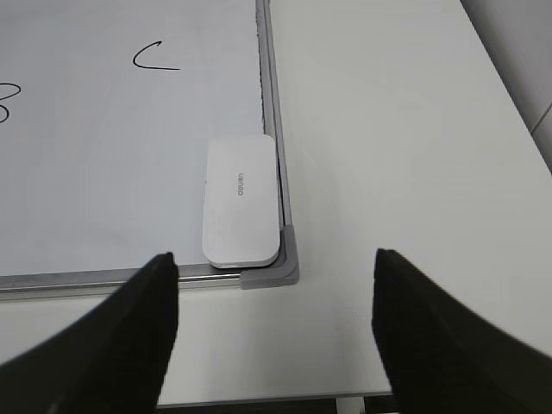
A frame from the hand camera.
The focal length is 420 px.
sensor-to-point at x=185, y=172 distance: 39.0 cm
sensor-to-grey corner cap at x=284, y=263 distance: 32.6 cm
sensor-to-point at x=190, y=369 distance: 29.8 cm
